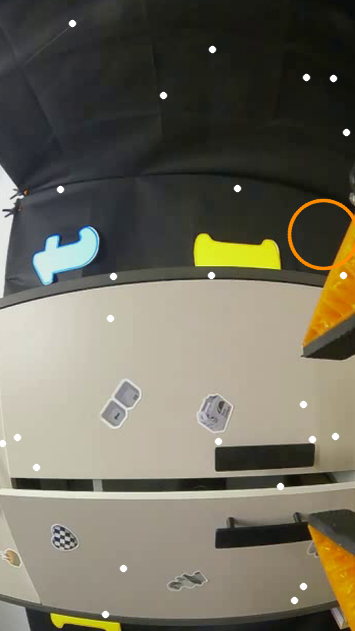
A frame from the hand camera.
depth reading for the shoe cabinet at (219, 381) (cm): 37
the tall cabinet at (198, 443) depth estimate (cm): 35
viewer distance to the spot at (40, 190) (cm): 116
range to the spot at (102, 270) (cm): 103
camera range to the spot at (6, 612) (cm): 90
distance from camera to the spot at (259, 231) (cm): 104
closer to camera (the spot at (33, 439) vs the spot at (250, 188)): spot at (33, 439)
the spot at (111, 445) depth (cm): 36
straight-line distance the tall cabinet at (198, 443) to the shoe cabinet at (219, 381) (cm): 8
